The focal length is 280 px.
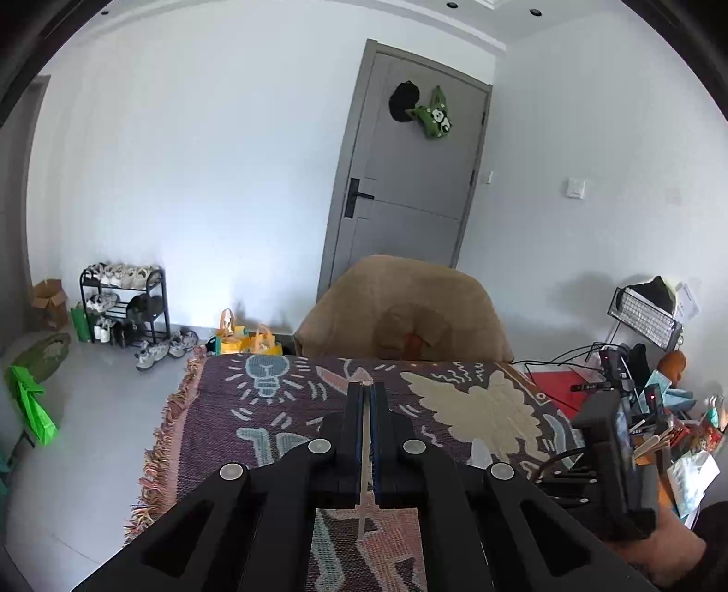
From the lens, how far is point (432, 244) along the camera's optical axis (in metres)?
1.811

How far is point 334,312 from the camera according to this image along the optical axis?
27.19 inches

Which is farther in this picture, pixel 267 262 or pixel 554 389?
pixel 267 262

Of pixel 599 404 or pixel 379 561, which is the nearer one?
pixel 599 404

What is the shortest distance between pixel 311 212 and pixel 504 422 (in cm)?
146.0

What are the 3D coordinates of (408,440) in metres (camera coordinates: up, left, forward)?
(-0.043, -0.013, 0.077)

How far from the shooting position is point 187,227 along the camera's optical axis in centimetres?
143.6

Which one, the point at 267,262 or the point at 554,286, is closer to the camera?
the point at 554,286

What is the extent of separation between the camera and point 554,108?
37.71 inches

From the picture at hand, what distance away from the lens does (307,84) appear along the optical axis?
127.4 cm

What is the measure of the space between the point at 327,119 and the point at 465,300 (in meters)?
1.295

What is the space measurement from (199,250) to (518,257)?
70.39 inches

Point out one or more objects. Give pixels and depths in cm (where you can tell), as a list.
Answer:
- tan upholstered chair (404,315): 74.2 cm
- shoe rack (122,301): 136.8 cm
- patterned cloth (289,412): 38.1 cm
- thin wooden chopstick (363,462)

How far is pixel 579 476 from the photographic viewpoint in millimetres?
175

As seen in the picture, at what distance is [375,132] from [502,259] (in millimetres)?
1011

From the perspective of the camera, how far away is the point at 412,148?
1.535 meters

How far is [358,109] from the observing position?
4.543 feet

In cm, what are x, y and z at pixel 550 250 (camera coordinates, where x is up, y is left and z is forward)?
(22.0, -83.7, 107.4)
